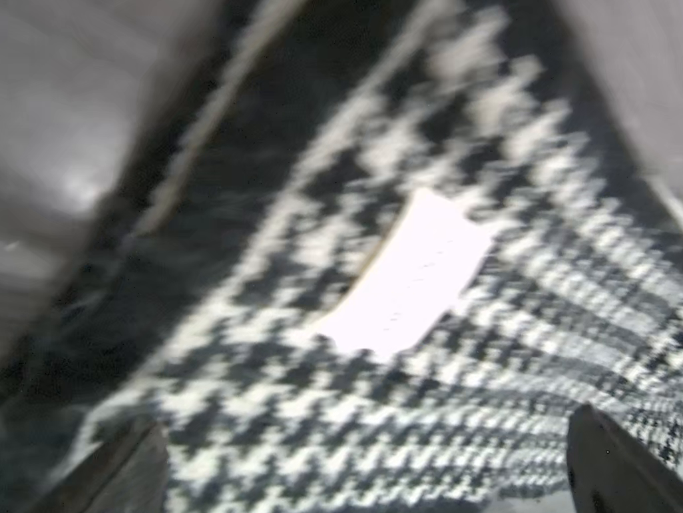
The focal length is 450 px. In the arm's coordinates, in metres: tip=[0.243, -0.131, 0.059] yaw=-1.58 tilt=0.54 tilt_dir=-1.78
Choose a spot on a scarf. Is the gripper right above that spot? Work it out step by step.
Scarf: at (504, 378)
Going straight down, the gripper lands at: (276, 300)
Error right in the image ≈ 0.108 m
Error up in the image ≈ -0.100 m
Image right, in the arm's axes = (cos(yaw), sin(yaw)) = (cos(-1.58), sin(-1.58)) = (-0.009, -1.000)
Image up, in the arm's axes = (-sin(yaw), cos(yaw)) = (1.000, -0.009)
Move = error right × image right + error up × image up = 0.108 × (-0.009, -1.000) + (-0.100) × (1.000, -0.009) = (-0.101, -0.107) m
New position = tip + move = (0.243, -0.131) + (-0.101, -0.107) = (0.142, -0.238) m
Distance to move = √((-0.101)² + (-0.107)²) = 0.147 m
Lined up (within 0.02 m)? 0.147 ≥ 0.02, so no
